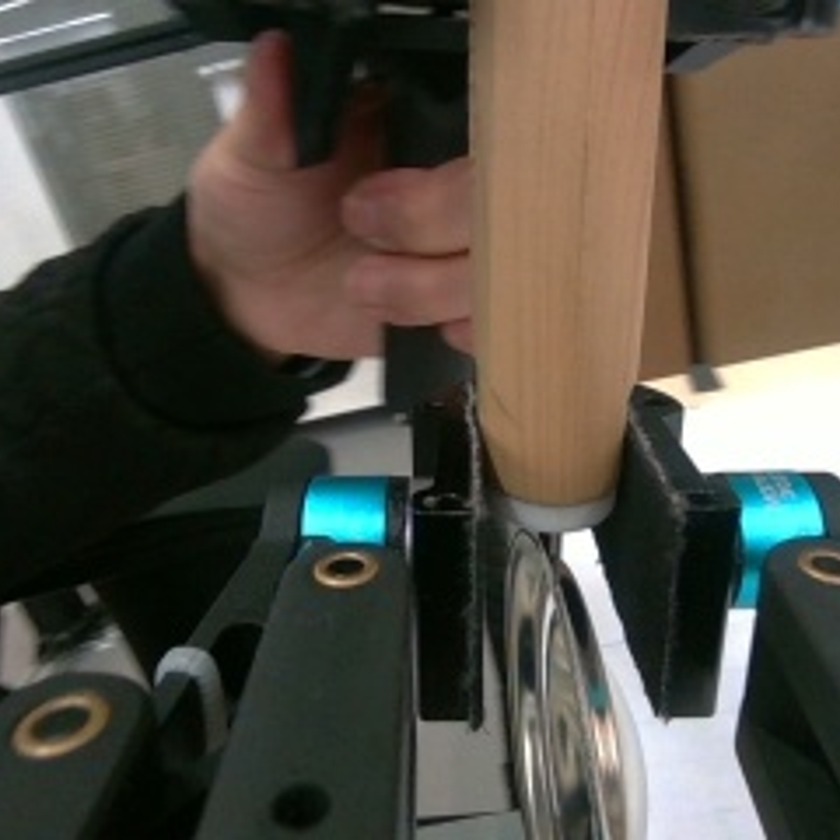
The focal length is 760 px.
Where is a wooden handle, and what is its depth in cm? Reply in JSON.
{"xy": [568, 54], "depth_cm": 7.7}
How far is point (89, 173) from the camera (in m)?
2.147
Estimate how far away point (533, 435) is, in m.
0.094
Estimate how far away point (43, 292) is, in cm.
27.7
